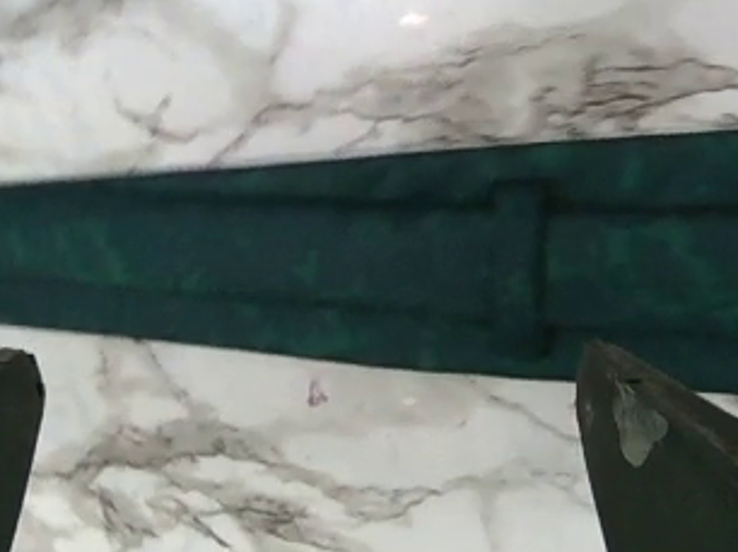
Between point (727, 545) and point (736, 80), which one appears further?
point (736, 80)

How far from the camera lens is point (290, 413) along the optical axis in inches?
12.06

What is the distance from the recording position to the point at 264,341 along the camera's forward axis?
0.968ft

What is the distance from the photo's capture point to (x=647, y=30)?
0.239 meters

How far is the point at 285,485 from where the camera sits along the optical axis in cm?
31.4

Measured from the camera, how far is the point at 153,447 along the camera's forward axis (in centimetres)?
33.0

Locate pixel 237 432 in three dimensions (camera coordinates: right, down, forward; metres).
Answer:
(-0.044, 0.052, 0.315)

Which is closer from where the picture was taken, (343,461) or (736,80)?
(736,80)

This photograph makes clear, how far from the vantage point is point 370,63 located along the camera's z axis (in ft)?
0.876

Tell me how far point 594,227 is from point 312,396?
0.107 metres

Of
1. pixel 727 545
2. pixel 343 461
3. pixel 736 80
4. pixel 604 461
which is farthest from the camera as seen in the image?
pixel 343 461

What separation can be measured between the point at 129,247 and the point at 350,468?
9.9cm

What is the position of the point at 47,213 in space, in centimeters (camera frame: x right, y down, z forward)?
(-10.6, -2.1, 30.9)

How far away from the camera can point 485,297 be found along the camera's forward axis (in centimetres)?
25.9

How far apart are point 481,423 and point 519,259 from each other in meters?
0.057

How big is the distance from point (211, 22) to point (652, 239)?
0.142 m

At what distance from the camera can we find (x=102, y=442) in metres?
0.338
